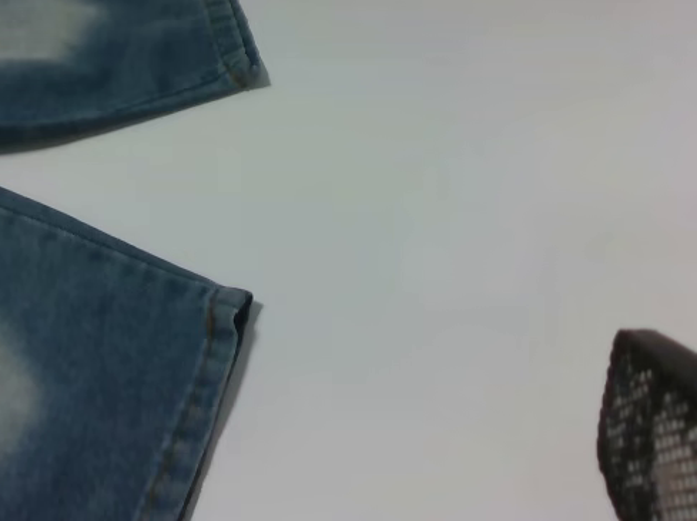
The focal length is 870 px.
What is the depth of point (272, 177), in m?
0.480
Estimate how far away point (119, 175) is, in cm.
48.0
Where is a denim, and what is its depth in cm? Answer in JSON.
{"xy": [84, 350], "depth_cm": 41.1}
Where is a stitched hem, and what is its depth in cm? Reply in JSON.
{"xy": [170, 488], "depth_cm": 37.0}
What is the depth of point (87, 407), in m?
0.392
